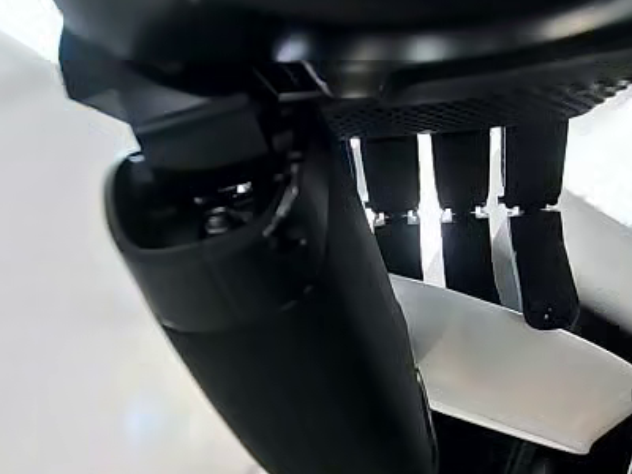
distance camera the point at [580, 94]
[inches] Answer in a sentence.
The point at [580, 94] lies at roughly 2.7 in from the camera.
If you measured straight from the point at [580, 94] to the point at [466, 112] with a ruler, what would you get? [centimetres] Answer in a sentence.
The real-world distance between the point at [580, 94] and the point at [466, 112] is approximately 2.0 cm.
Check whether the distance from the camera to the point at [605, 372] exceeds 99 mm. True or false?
true
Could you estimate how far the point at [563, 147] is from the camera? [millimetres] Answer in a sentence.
From the lens, the point at [563, 147] is about 121 mm away.
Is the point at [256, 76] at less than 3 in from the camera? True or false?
true
